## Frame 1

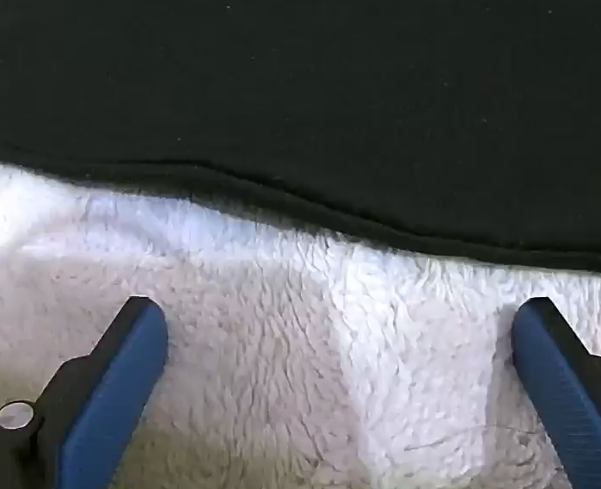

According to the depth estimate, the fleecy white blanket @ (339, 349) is 0.114 m from the camera.
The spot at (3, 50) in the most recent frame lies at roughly 0.175 m from the camera.
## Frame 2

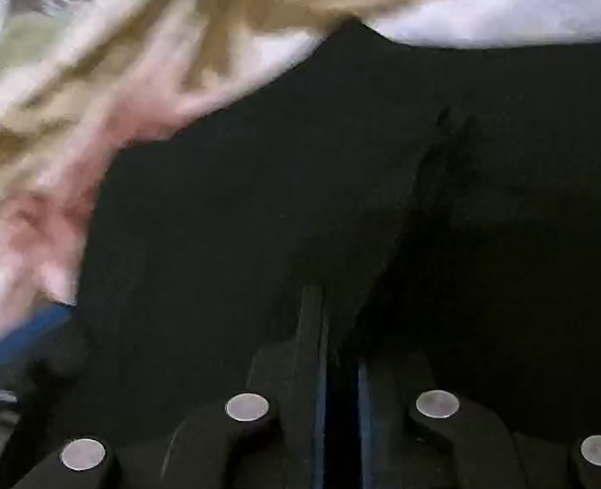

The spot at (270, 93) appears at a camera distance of 0.188 m.
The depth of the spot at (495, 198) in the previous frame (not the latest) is 0.119 m.
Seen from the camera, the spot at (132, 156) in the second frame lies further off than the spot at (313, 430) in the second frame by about 0.149 m.
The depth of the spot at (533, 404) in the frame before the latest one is 0.102 m.
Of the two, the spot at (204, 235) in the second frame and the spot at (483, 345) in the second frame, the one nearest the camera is the spot at (483, 345) in the second frame.
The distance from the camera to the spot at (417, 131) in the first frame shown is 0.132 m.
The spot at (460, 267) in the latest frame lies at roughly 0.115 m from the camera.
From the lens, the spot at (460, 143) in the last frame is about 0.127 m away.
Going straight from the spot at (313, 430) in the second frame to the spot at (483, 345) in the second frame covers 0.044 m.
